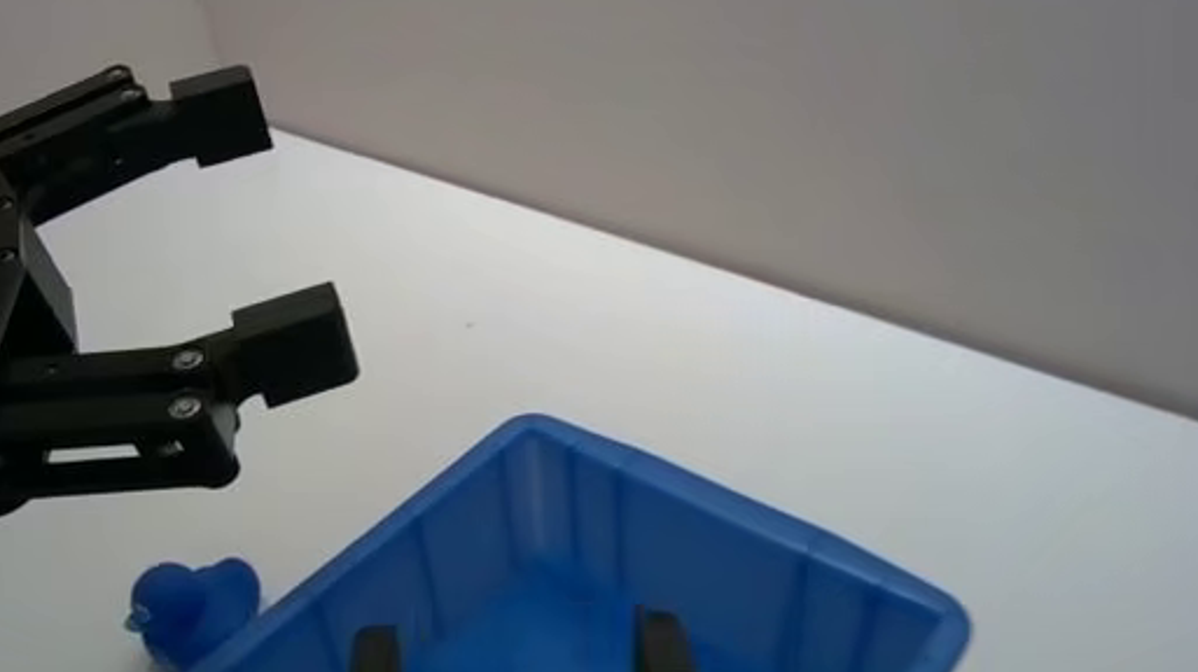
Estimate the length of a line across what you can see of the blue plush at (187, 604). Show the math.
True span ≈ 4.9 cm
Edges: (143, 639), (244, 560)
Span in pixels = √((244 − 143)² + (639 − 560)²) = 128 px
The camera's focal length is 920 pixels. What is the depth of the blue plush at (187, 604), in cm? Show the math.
Depth = focal length × true span ÷ span in pixels = 920 × 4.9 ÷ 128 = 35.2 cm
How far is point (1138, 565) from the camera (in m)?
0.368
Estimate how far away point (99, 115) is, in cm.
19.4
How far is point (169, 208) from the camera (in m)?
0.704
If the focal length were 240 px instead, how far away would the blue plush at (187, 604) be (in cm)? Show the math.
Depth = focal length × true span ÷ span in pixels = 240 × 4.9 ÷ 128 = 9.2 cm
